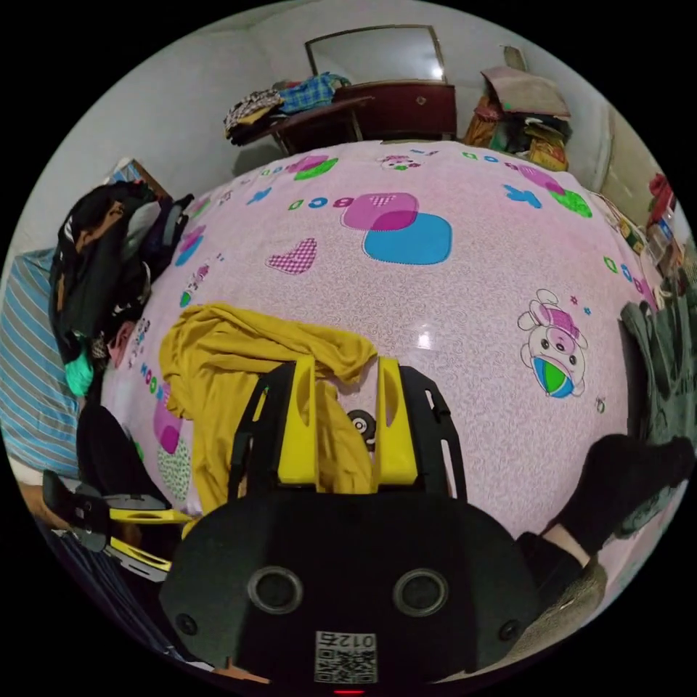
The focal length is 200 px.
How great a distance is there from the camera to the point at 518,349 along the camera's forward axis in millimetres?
193

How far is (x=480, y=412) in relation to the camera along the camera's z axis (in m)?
0.187

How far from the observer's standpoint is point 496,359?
198 mm

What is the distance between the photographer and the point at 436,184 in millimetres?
318

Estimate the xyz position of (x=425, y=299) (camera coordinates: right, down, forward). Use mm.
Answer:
(99, -70, 245)

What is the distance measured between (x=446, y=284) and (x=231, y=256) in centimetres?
46.6

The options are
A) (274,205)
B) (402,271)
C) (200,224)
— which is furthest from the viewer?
(200,224)

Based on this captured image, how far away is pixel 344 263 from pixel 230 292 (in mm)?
239

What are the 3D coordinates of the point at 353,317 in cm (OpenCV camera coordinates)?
(0.7, -4.8, 26.4)

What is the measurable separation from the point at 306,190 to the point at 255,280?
0.987ft

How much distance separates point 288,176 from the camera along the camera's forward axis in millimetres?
498

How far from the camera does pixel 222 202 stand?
60.5cm

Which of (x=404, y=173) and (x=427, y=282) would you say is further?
(x=404, y=173)

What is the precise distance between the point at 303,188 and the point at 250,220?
165mm

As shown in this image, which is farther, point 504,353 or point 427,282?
point 427,282

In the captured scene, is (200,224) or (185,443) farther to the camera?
(200,224)

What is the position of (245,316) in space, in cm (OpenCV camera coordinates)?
(-14.6, -5.4, 26.7)

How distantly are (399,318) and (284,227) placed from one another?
1.105 feet

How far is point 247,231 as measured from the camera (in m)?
0.427

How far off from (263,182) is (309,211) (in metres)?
0.415

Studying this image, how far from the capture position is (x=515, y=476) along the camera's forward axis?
0.153m

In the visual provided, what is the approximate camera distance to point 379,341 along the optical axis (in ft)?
0.799

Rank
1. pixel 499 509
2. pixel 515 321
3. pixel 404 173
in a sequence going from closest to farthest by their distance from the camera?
pixel 499 509, pixel 515 321, pixel 404 173
